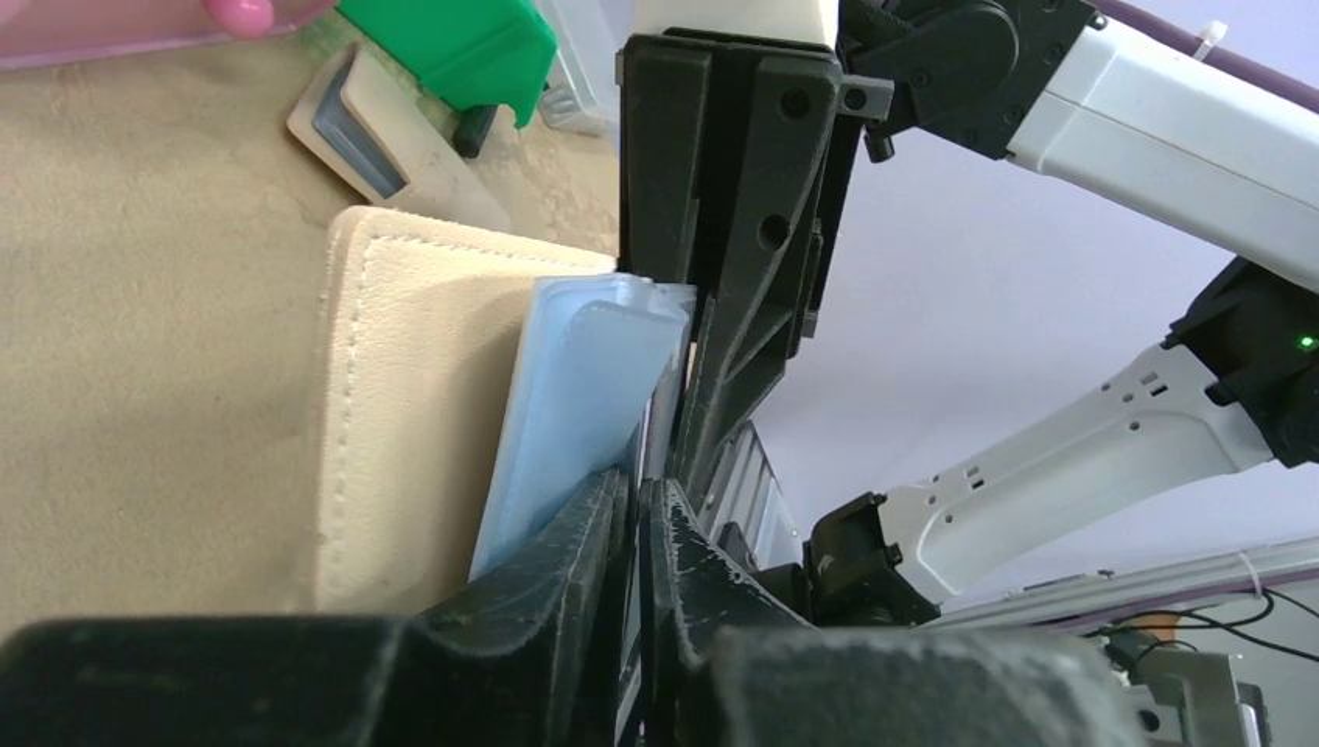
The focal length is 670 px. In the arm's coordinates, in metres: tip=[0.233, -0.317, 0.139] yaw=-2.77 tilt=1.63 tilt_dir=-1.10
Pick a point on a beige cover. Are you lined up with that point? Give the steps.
Beige cover: pixel (433, 276)
Going straight down, the gripper lands at: (245, 628)
Offset right in the image: about -0.066 m, after correcting for the viewing angle (in raw pixels, the point is right of the landing spot)
Offset up in the image: about -0.005 m, after correcting for the viewing angle (in raw pixels, the point is above the landing spot)
Image right, in the arm's axes = (cos(yaw), sin(yaw)) = (cos(-2.77), sin(-2.77)) = (-0.932, -0.363)
Image up, in the arm's axes = (-sin(yaw), cos(yaw)) = (0.363, -0.932)
Move = offset right * image right + offset up * image up = -0.066 * (-0.932, -0.363) + (-0.005) * (0.363, -0.932) = (0.060, 0.029) m
Goal = tip + move = (0.233, -0.317) + (0.060, 0.029) = (0.293, -0.288) m
Distance to move = sqrt(0.060^2 + 0.029^2) = 0.067 m
Lined up (within 0.02 m)? 0.067 >= 0.02, so no
